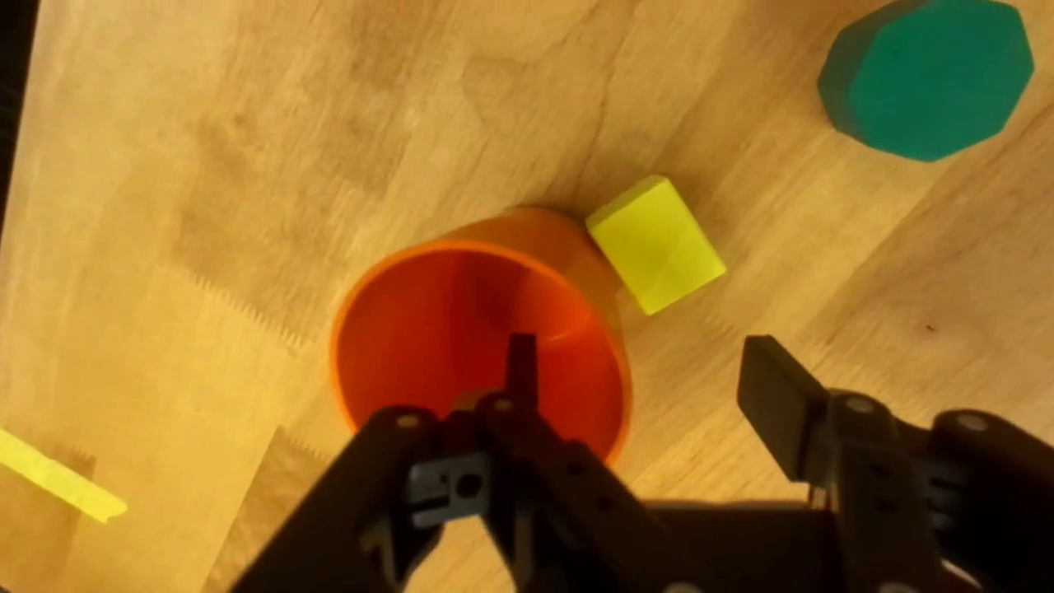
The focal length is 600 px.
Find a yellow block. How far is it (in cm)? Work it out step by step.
Pixel: (658, 245)
Opposite edges: (615, 269), (694, 219)
Size in pixels = sqrt((694 - 615)^2 + (269 - 219)^2) = 93 px
Actual size ≈ 2.8 cm
Depth = focal length * actual size / size in pixels = 600 * 2.8 / 93 = 18.1 cm
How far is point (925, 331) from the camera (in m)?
0.206
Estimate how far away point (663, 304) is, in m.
0.191
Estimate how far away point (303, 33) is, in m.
0.212
